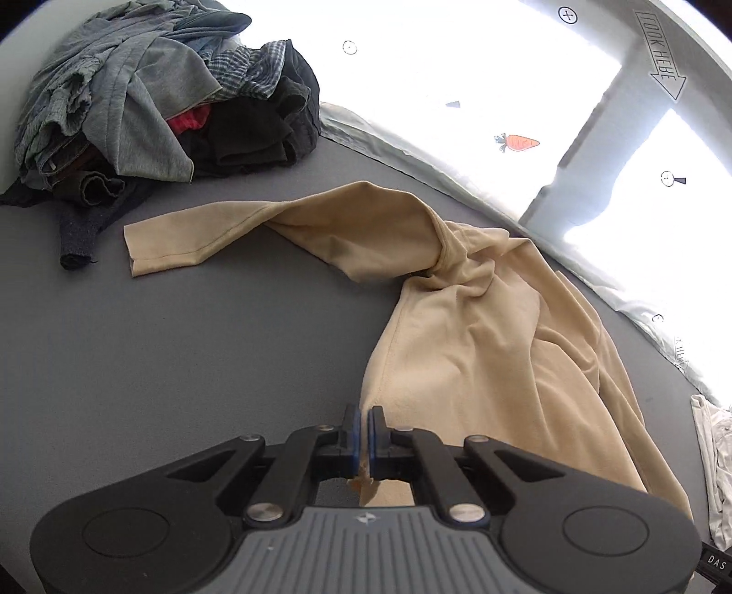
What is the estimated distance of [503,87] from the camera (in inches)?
15.31

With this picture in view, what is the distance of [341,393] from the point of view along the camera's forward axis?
0.279 metres

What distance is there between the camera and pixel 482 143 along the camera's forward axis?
473 mm

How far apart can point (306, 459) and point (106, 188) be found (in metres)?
0.383

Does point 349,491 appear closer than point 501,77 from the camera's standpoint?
Yes

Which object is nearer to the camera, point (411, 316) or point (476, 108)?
point (411, 316)

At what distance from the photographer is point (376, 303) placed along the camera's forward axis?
348mm

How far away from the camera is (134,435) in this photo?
20.4cm

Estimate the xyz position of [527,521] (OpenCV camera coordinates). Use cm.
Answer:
(3.2, 3.7, 5.4)

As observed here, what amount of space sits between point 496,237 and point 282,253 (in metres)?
0.252

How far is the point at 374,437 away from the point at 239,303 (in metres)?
0.231

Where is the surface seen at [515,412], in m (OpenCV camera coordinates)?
(0.123, 0.065, 0.257)

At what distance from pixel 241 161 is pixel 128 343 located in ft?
0.925

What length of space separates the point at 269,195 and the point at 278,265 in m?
0.130

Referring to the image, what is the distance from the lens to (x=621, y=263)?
0.493m

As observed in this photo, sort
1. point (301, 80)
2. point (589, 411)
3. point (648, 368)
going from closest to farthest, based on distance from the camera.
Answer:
point (589, 411)
point (301, 80)
point (648, 368)

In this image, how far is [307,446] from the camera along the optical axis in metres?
0.092

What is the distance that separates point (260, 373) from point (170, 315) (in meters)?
0.099

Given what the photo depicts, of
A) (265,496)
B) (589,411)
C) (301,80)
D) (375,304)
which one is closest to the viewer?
(265,496)

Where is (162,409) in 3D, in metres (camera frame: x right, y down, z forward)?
(-0.154, 0.058, 0.224)

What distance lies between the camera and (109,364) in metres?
0.225

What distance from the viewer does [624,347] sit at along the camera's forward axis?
470 mm

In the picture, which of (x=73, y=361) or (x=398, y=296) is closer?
(x=73, y=361)
